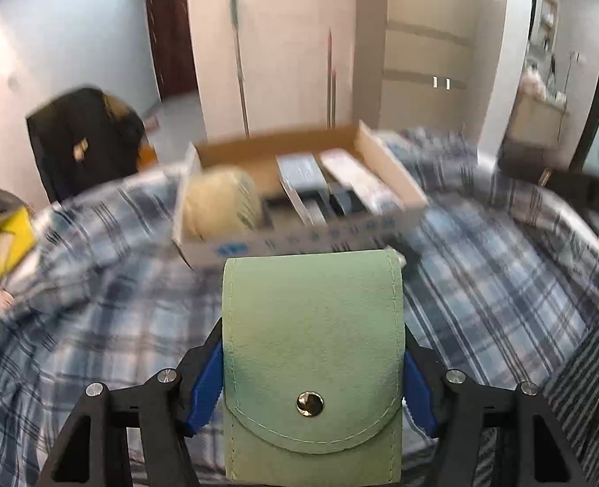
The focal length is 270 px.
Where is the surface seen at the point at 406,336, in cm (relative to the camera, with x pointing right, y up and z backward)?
(4.2, -3.7, -9.7)

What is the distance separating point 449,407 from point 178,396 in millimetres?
80

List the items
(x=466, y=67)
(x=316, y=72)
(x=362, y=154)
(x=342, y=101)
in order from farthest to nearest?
(x=342, y=101) → (x=316, y=72) → (x=466, y=67) → (x=362, y=154)

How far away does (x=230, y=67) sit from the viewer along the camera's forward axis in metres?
1.297

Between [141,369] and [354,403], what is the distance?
7.07 inches

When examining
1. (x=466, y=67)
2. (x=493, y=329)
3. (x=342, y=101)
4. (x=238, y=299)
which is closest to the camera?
(x=238, y=299)

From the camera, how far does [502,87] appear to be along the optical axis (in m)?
1.090

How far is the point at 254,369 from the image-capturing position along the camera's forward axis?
0.091 meters

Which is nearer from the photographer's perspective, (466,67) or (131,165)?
(466,67)

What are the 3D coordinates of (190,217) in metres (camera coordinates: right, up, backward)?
(-0.093, 0.023, -0.218)

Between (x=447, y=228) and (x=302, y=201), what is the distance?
0.554 ft

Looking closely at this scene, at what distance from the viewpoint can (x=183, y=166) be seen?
388mm

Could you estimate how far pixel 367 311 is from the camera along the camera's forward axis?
9.7 cm

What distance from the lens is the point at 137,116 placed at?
1.112m

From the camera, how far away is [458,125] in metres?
1.234

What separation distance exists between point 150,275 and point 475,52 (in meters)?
1.588

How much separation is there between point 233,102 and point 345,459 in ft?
5.649

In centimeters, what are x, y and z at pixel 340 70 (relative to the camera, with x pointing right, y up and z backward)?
(23.8, 105.4, -139.4)

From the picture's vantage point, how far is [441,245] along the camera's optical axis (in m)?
0.260

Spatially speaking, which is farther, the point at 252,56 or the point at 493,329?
the point at 252,56

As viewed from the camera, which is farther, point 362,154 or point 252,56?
point 252,56

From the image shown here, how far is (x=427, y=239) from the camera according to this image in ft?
0.875

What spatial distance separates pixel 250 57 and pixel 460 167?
147.0 centimetres
